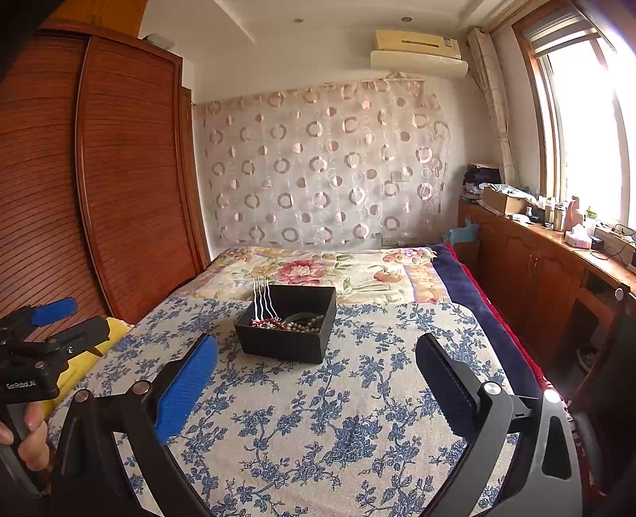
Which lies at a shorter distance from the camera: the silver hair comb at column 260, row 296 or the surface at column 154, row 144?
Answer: The silver hair comb at column 260, row 296
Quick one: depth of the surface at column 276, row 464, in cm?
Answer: 18.8 cm
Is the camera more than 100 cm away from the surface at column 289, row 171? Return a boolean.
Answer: True
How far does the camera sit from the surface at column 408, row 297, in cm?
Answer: 98.2 cm
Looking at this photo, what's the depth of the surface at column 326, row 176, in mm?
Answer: 2039 mm
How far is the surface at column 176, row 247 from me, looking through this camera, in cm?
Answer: 122.8 cm
